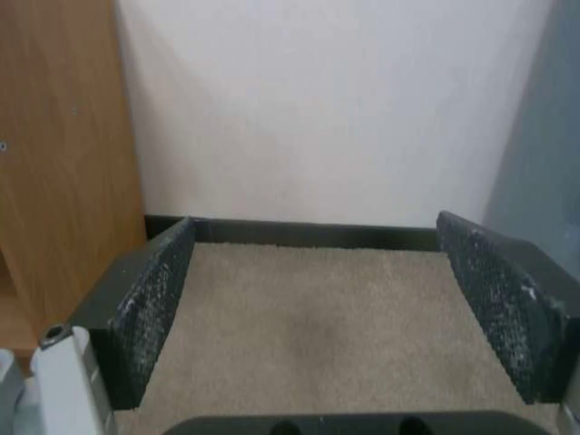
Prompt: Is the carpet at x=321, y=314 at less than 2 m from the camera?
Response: Yes

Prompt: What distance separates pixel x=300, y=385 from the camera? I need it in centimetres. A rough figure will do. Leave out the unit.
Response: 51

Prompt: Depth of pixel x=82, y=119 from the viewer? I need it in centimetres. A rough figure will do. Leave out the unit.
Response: 48

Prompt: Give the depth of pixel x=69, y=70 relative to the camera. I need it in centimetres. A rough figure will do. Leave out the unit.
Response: 44

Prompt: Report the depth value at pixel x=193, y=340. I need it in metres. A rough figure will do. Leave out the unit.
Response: 0.56

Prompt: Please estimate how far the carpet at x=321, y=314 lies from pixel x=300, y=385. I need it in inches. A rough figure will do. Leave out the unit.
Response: 6

